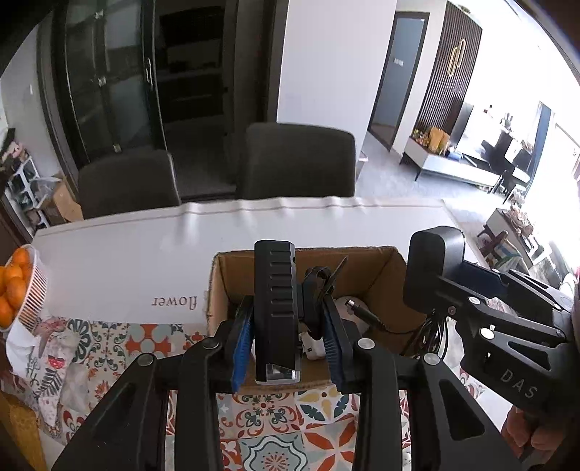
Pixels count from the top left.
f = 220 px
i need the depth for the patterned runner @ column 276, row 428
approximately 9.5 in
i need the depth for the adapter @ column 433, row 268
approximately 4.3 in
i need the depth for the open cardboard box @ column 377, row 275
approximately 12.5 in
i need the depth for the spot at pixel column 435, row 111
approximately 72.2 in
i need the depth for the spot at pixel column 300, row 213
approximately 20.5 in
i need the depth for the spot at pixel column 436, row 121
approximately 76.4 in
